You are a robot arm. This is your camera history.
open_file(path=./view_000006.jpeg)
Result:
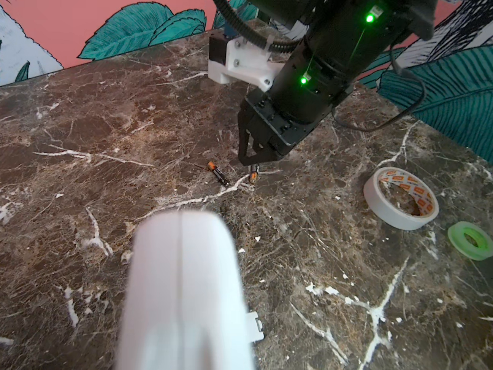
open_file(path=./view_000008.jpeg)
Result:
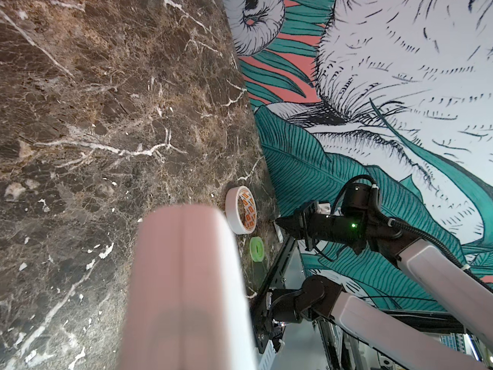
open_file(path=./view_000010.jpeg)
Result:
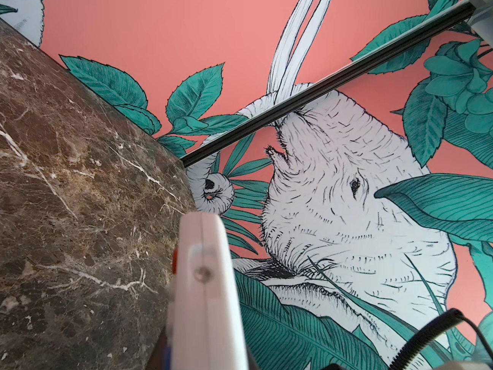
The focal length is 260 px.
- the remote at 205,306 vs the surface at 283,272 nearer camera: the remote at 205,306
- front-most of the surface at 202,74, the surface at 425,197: the surface at 202,74
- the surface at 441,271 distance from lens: 74cm
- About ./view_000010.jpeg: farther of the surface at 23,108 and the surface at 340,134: the surface at 340,134
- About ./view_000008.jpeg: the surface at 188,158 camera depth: 42cm
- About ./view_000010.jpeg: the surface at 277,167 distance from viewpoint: 90cm
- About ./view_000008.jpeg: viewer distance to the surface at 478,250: 72cm
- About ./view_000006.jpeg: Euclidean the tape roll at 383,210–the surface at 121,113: 42cm
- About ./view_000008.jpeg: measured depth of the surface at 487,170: 66cm
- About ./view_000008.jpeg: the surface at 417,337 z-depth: 44cm
